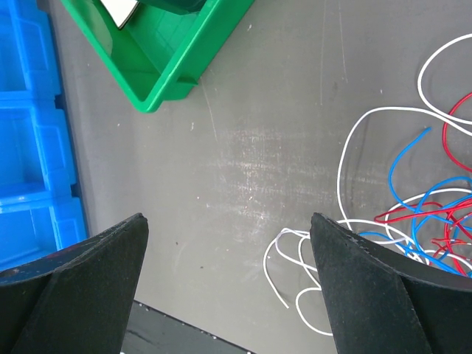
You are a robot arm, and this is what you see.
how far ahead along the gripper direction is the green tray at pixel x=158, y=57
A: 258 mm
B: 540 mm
A
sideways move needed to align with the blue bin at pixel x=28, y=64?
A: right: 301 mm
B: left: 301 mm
B
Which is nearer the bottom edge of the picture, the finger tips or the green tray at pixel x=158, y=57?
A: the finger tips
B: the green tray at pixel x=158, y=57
A
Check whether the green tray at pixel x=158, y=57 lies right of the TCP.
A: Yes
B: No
B
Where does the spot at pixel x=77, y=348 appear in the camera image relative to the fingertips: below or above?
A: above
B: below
B
